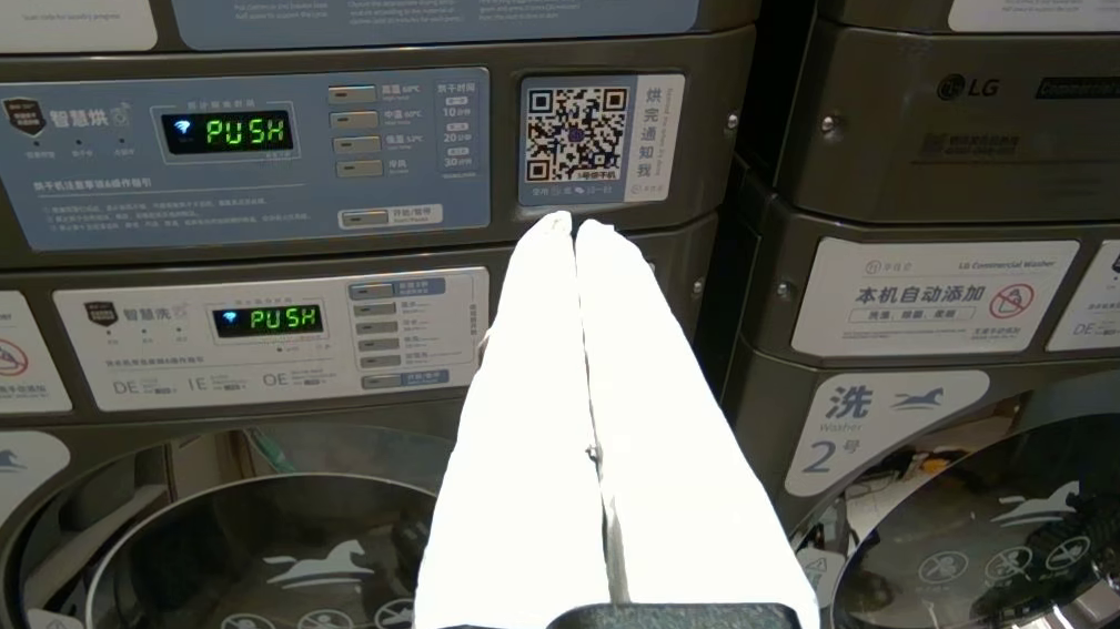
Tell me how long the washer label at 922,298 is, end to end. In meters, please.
0.193 m, roughly.
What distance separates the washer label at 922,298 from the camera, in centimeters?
I'd estimate 54.8 cm.
